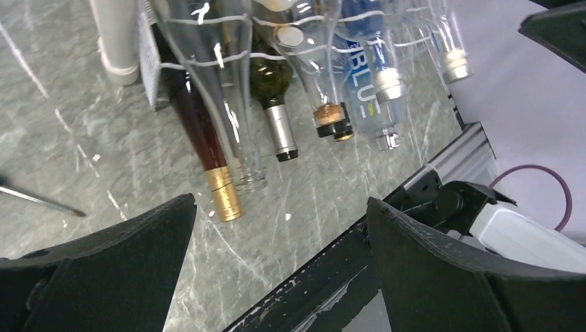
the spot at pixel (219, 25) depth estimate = 239 mm.
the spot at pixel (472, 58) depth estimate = 585 mm.
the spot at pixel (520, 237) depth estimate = 346 mm.
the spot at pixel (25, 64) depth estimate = 305 mm.
